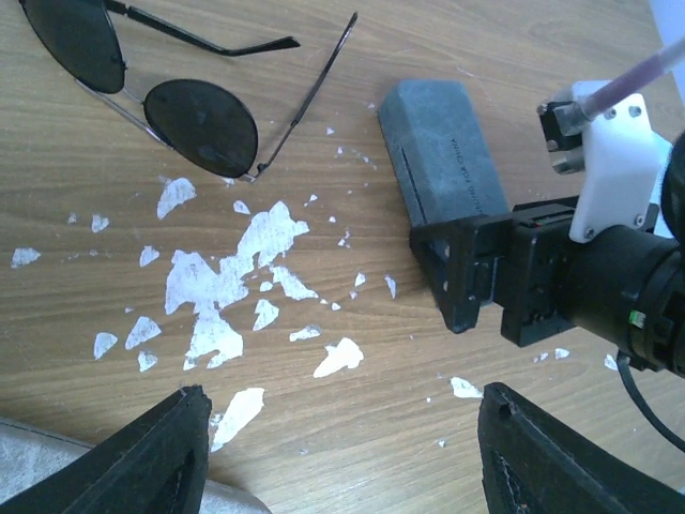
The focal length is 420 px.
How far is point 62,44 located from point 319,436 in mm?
239

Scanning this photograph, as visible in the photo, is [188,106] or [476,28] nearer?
[188,106]

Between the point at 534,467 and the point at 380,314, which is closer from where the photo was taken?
the point at 534,467

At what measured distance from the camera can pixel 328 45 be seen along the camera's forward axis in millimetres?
301

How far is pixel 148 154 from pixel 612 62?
1.819ft

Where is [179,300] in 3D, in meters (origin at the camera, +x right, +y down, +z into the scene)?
(-0.083, 0.020, 0.214)

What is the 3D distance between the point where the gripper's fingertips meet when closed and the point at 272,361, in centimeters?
14.1

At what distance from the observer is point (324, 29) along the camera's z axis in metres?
0.30

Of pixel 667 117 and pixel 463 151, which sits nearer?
pixel 463 151

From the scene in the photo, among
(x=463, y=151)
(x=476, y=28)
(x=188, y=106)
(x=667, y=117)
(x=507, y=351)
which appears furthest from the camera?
(x=667, y=117)

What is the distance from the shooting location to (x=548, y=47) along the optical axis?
1.466 feet

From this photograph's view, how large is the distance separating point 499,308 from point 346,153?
0.536 feet

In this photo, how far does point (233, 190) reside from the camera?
0.793 feet

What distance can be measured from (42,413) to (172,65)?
192 mm

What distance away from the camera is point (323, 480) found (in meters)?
0.23

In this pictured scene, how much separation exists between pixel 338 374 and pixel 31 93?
215 millimetres

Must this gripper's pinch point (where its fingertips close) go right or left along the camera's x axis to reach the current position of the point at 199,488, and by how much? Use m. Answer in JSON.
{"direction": "left", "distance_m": 0.033}

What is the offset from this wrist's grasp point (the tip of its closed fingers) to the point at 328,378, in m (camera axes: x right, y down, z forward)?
(-0.008, 0.033, 0.146)

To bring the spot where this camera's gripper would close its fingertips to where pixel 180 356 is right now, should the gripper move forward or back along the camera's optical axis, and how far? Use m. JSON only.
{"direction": "forward", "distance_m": 0.113}

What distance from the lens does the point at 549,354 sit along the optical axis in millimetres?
334

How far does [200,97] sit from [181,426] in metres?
0.17

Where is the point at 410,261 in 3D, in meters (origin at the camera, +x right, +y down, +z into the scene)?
(0.048, 0.000, 0.289)

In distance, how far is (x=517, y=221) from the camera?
21.2 centimetres

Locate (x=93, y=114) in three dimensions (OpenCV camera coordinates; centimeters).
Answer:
(-12.8, -7.6, 21.5)

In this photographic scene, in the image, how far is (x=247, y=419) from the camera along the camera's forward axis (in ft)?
0.71

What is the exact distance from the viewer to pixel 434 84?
0.29m

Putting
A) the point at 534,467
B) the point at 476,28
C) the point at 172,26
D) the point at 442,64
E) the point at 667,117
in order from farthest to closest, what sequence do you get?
the point at 667,117 → the point at 476,28 → the point at 442,64 → the point at 172,26 → the point at 534,467
